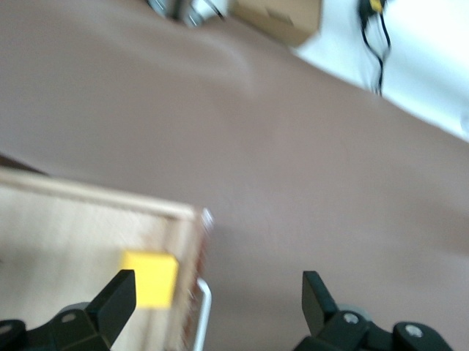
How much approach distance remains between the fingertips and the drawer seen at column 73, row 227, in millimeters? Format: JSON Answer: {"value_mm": 140}
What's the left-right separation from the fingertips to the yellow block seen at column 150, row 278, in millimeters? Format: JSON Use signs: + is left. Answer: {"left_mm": 82}
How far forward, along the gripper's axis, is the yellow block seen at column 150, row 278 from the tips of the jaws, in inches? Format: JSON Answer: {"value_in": 5.2}
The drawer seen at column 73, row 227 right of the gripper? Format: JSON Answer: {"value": false}
